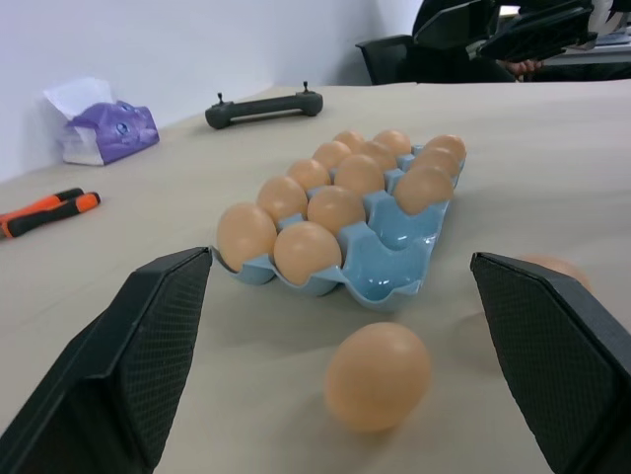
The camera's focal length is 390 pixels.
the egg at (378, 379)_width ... 4.6 centimeters.
